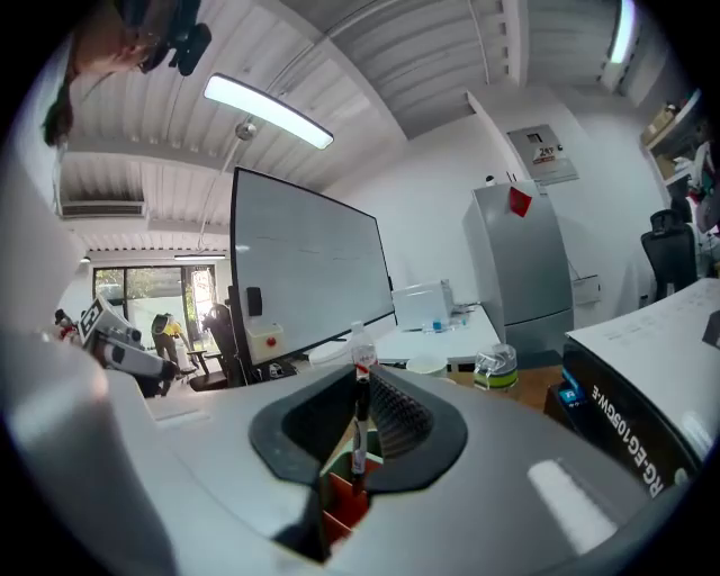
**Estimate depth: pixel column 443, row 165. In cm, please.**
Roughly 148.7 centimetres.

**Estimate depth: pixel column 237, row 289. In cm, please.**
Roughly 57.4 centimetres.

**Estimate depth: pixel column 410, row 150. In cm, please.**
Roughly 169.3 centimetres.

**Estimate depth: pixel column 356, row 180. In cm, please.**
Roughly 218.4 centimetres.

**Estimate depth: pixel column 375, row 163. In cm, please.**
Roughly 198.7 centimetres.

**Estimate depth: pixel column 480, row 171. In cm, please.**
Roughly 127.1 centimetres.

